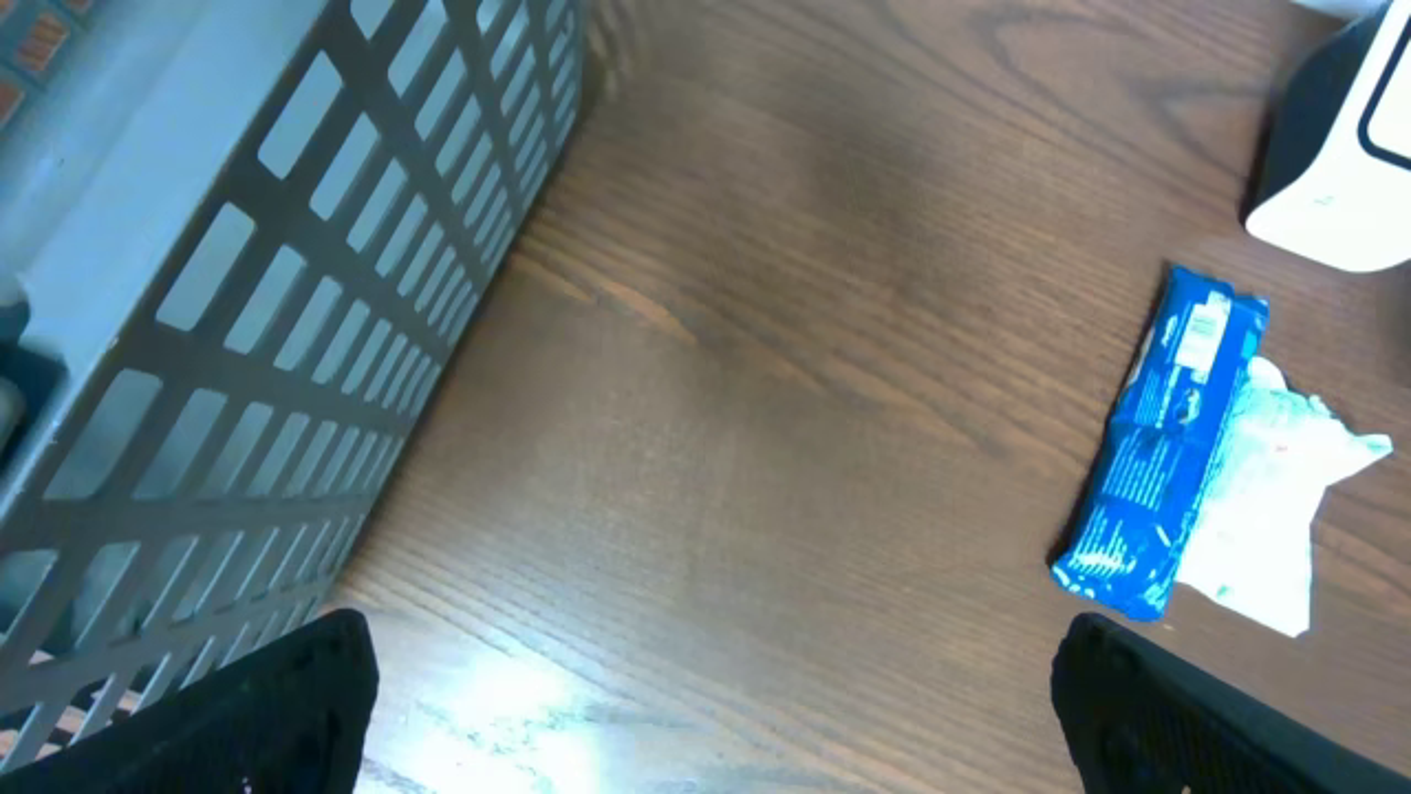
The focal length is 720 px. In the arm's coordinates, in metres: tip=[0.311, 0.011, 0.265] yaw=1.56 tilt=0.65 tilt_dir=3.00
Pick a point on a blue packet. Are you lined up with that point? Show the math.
Blue packet: at (1118, 563)
Spot straight below the gripper: (652, 566)
Gap right in the picture ≈ 0.236 m
Gap up in the picture ≈ 0.004 m
Picture right, in the arm's axes = (cos(yaw), sin(yaw)) = (cos(1.56), sin(1.56)) = (0.011, 1.000)
Picture up, in the arm's axes = (-sin(yaw), cos(yaw)) = (-1.000, 0.011)
Move = gap right × picture right + gap up × picture up = 0.236 × (0.011, 1.000) + 0.004 × (-1.000, 0.011) = (-0.001, 0.236) m
New position = tip + move = (0.311, 0.011) + (-0.001, 0.236) = (0.310, 0.247) m
Distance to move = √((-0.001)² + 0.236²) = 0.236 m
Lined up (within 0.02 m)? 0.236 ≥ 0.02, so no
